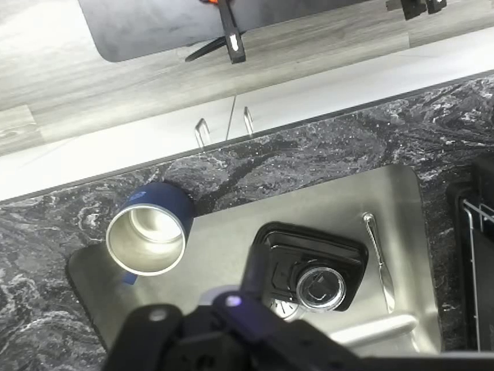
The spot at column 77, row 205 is 0.0cm above the work surface.
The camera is 55.4cm above the work surface.
